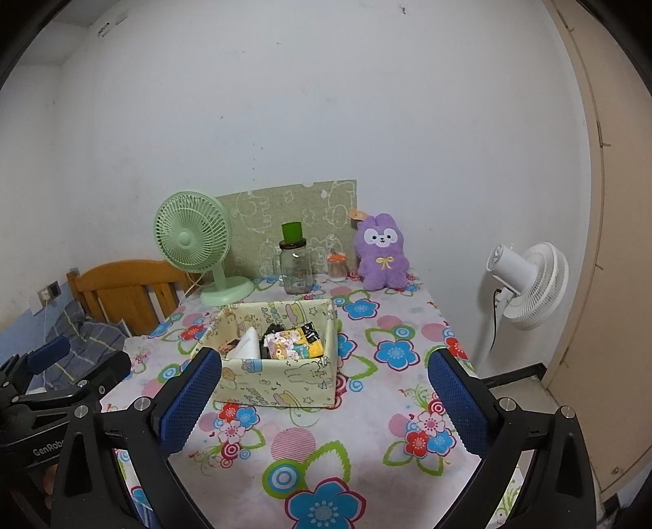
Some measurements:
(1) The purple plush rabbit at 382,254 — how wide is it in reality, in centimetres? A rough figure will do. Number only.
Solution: 12
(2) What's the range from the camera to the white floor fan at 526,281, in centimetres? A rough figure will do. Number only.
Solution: 57
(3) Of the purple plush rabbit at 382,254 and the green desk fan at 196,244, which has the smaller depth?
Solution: green desk fan
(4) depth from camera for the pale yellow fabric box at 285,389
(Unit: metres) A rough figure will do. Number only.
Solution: 0.31
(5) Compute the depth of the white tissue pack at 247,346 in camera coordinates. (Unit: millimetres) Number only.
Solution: 339
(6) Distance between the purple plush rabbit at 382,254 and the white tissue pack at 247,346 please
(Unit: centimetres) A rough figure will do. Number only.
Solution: 43
